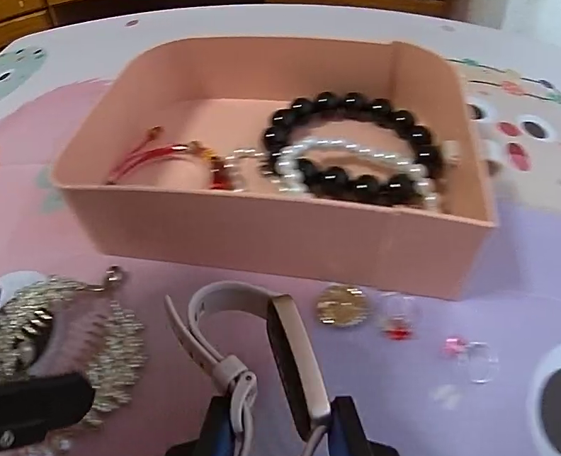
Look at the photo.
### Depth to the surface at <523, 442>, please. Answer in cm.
About 13.1 centimeters.

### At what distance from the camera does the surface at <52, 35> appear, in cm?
About 39.7 centimeters.

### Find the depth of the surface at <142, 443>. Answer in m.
Somewhere near 0.139 meters.

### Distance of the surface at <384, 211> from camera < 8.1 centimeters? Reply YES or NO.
NO.

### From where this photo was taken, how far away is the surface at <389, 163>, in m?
Estimated at 0.205 meters.

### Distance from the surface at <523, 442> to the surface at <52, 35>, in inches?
~20.7 inches

